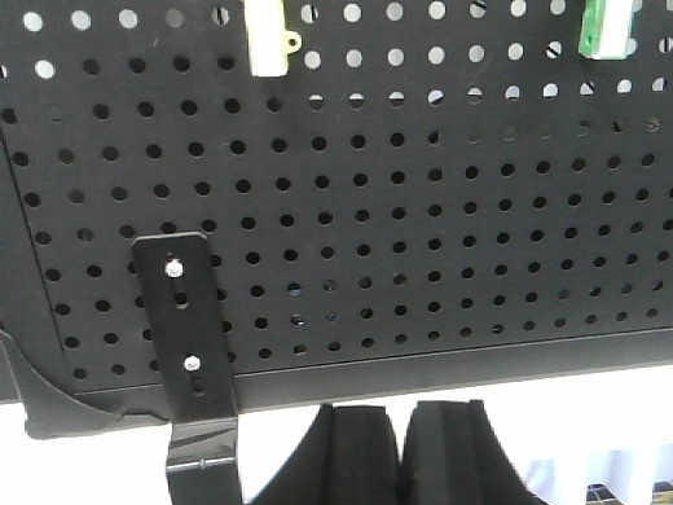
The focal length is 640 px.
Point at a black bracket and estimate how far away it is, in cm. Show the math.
Pixel: (174, 268)
Edges: (168, 394), (232, 384)
Apparent size = sqrt((232 - 168)^2 + (394 - 384)^2) = 65 px
True size ≈ 2.9 cm
Depth = focal length * true size / apparent size = 640 * 2.9 / 65 = 28.6 cm
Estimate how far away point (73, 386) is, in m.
0.287
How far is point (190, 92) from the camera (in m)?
0.243
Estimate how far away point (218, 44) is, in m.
0.238
